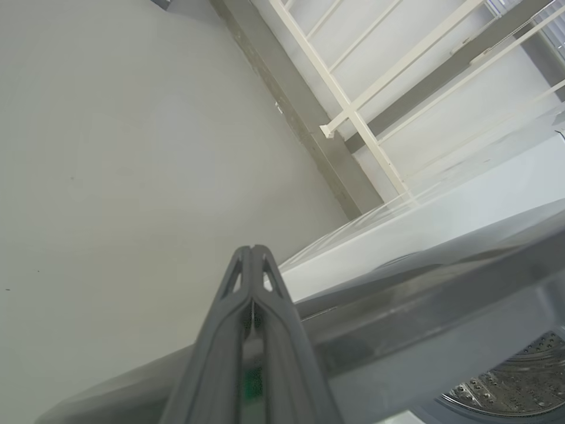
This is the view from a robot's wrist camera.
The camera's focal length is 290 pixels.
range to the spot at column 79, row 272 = 21.5 inches
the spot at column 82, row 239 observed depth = 22.5 inches
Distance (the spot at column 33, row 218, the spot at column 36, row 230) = 1.0 inches
